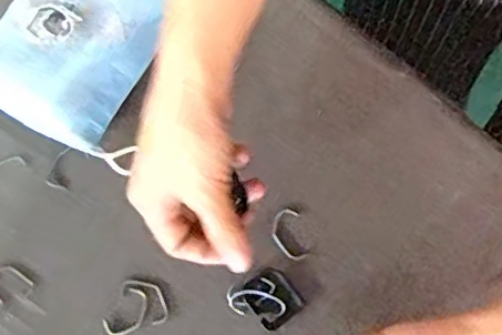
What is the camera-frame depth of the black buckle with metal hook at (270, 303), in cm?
41.7
